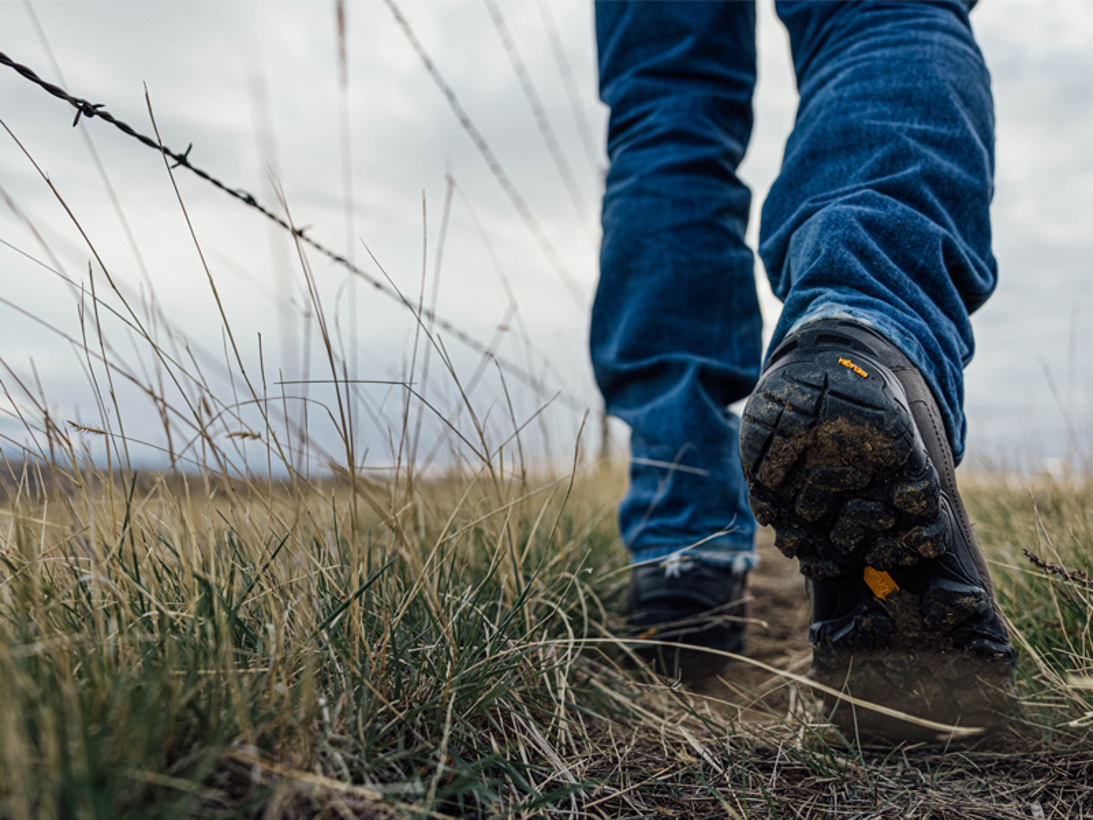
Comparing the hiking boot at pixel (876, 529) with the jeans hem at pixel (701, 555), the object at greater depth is the jeans hem.
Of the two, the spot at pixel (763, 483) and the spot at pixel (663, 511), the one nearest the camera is the spot at pixel (763, 483).
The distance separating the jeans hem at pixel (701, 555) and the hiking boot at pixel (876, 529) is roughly 12 inches.
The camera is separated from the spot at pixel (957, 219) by 27 inches.
